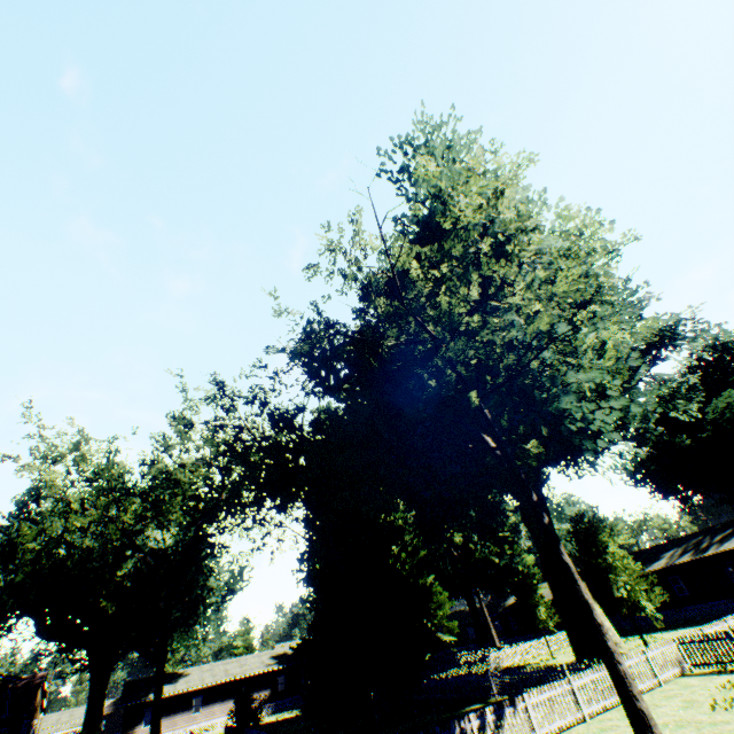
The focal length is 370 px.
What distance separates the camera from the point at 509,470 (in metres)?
15.3

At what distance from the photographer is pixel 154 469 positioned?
91.5ft

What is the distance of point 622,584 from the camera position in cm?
2044

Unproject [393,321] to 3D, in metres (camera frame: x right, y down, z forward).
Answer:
(1.16, -1.94, 15.74)

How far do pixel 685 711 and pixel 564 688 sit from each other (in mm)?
3662

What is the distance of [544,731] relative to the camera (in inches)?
510

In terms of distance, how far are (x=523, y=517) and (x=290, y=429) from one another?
2011 cm

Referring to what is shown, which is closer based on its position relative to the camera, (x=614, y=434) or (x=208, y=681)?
(x=614, y=434)

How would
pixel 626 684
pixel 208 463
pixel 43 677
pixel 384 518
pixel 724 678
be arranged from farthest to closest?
pixel 43 677
pixel 384 518
pixel 208 463
pixel 724 678
pixel 626 684

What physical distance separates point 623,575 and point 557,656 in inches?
722

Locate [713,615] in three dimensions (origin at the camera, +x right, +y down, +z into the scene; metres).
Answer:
(31.05, 22.22, 32.84)

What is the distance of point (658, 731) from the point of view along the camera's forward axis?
1023 cm

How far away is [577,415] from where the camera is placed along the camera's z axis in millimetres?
19375

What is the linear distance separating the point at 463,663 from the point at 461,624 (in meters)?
41.5

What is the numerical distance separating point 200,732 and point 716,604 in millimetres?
59026

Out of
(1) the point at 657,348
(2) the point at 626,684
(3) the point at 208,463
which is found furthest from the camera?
(1) the point at 657,348

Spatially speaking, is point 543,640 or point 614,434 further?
point 543,640

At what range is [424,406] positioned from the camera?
2019cm

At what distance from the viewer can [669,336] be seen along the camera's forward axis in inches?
1320

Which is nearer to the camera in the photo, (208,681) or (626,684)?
(626,684)

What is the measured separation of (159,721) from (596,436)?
36856 millimetres

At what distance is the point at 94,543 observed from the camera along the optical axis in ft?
116

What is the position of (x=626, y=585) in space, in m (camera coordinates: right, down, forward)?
(14.39, 12.10, 20.33)
